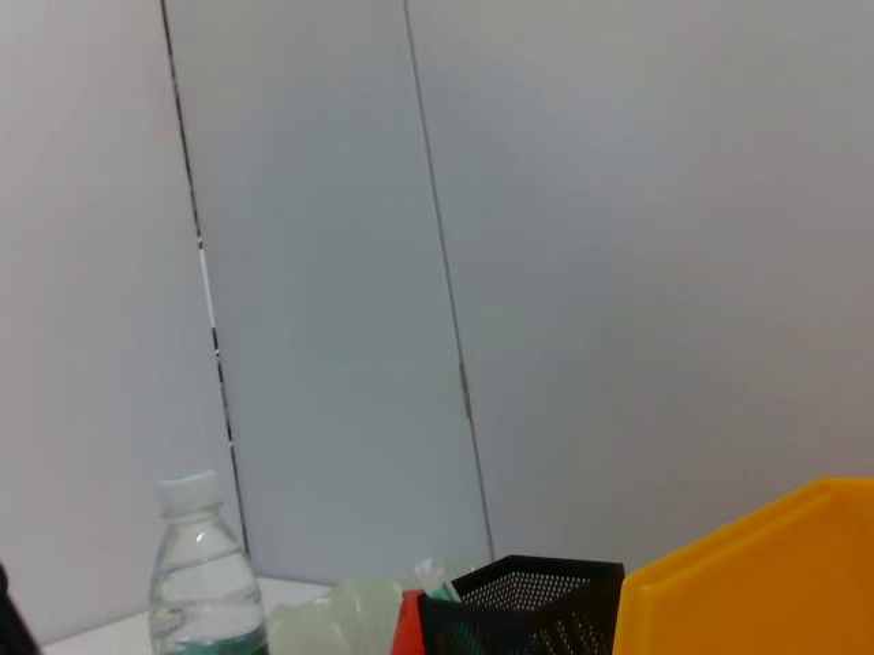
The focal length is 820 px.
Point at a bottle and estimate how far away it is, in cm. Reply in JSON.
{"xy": [208, 613], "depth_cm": 43.0}
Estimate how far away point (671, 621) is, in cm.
32.7
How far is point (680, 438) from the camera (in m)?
0.566
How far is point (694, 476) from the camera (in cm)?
56.2
